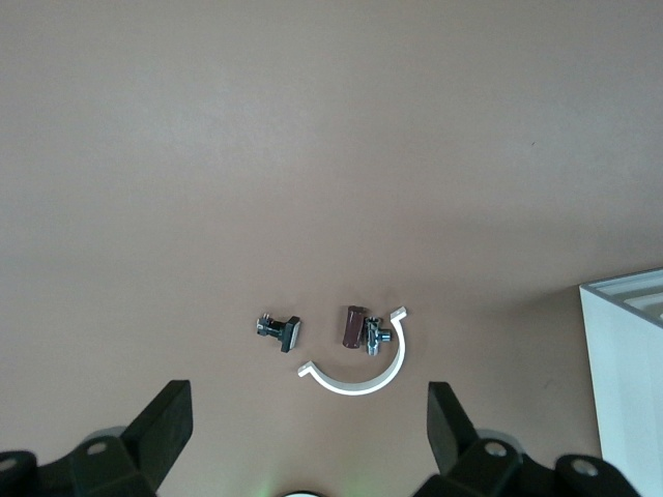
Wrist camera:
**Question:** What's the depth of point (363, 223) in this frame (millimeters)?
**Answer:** Point (363, 223) has a depth from the camera of 611 millimeters.

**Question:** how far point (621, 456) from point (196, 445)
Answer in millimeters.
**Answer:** A string stretched from point (621, 456) to point (196, 445) would measure 680 millimeters.

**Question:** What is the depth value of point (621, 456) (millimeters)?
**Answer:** Measured from the camera, point (621, 456) is 596 millimeters away.

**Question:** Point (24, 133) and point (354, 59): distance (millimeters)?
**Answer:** The Euclidean distance from point (24, 133) to point (354, 59) measures 510 millimeters.

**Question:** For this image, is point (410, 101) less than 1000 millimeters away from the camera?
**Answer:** yep

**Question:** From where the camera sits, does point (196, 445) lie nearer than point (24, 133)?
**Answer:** nope

